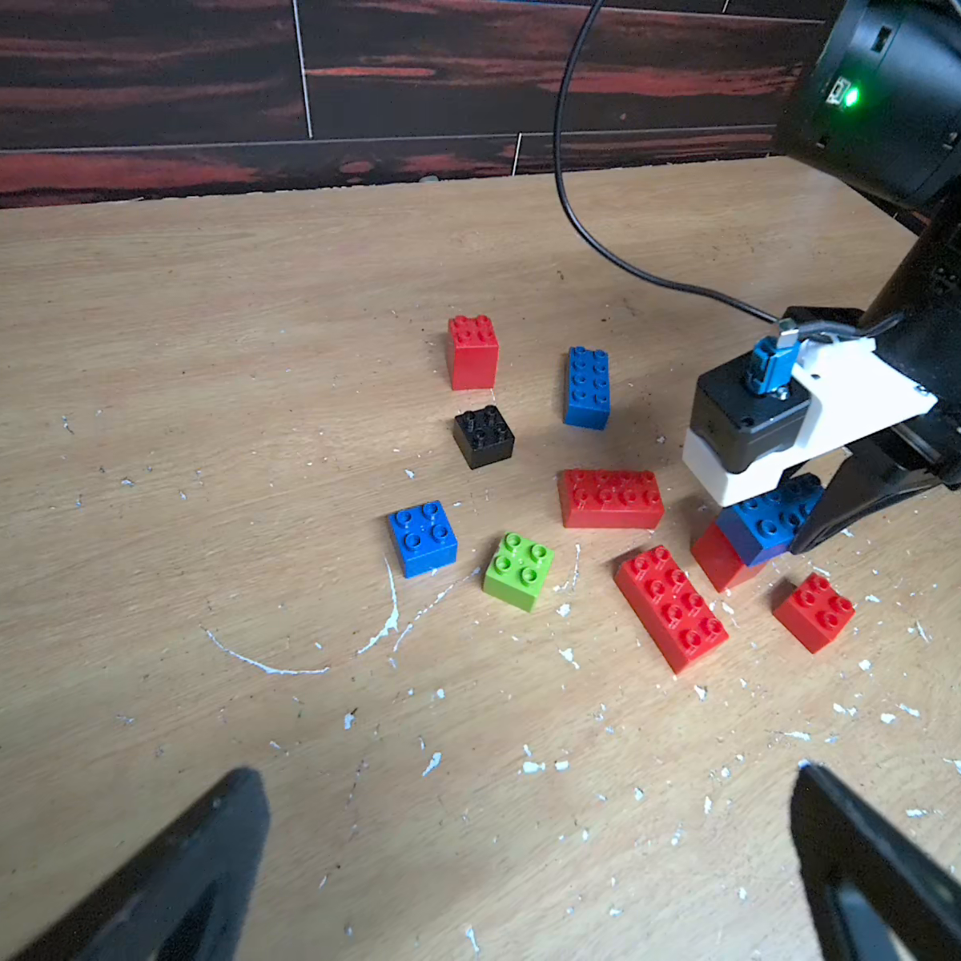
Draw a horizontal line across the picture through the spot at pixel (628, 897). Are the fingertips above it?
Yes.
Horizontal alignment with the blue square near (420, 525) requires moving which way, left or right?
Left.
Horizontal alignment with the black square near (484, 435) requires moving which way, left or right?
Left.
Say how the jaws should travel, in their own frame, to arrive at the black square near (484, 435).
Left: 0.019 meters / down: 0.046 meters / forward: 0.269 meters.
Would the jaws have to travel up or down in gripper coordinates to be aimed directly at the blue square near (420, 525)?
Down.
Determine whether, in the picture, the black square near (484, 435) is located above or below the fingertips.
Above.
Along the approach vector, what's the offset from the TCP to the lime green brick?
Approximately 0.195 meters.
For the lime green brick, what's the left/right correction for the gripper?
Right: 0.005 meters.
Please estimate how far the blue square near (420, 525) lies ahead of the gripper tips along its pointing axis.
Approximately 0.206 meters.
